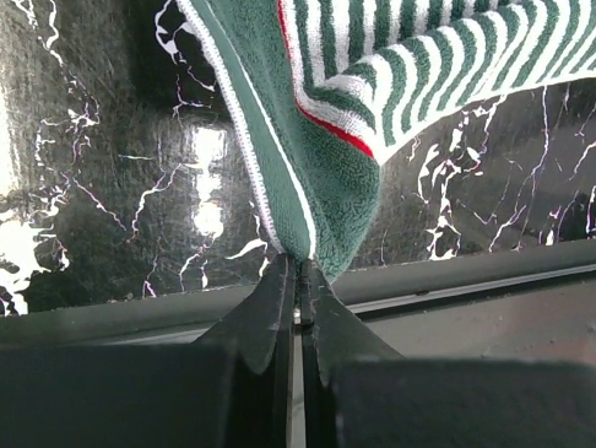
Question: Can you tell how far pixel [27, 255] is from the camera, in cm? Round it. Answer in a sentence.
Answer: The estimated depth of pixel [27, 255] from the camera is 23 cm.

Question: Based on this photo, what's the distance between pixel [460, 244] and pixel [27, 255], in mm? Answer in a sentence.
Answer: A straight line from pixel [460, 244] to pixel [27, 255] would be 268 mm long.

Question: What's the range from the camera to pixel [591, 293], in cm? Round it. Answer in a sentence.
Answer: The camera is separated from pixel [591, 293] by 43 cm.

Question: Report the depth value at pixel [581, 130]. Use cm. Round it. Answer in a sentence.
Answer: Pixel [581, 130] lies at roughly 33 cm from the camera.

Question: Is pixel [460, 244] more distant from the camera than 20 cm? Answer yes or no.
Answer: Yes

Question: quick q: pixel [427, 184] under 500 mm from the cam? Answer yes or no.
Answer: Yes

